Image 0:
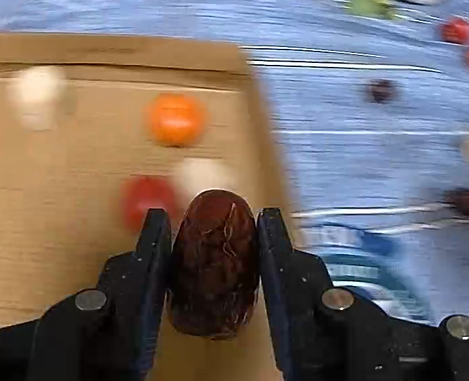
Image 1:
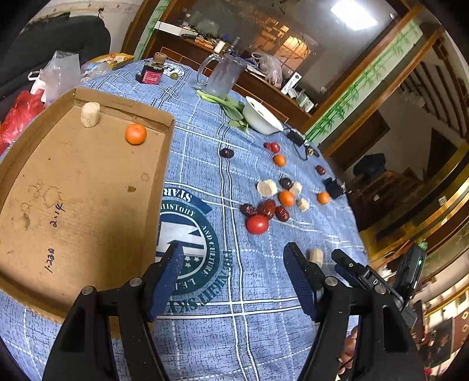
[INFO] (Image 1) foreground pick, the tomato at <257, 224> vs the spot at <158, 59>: The tomato at <257, 224>.
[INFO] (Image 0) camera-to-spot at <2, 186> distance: 0.212 m.
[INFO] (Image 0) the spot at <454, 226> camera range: 0.259 m.
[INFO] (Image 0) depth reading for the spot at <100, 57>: 0.257 m.
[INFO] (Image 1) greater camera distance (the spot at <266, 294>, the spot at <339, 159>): The spot at <339, 159>.
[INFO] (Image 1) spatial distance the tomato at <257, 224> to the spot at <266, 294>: 0.100 m.
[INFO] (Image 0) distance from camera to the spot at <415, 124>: 0.310 m.
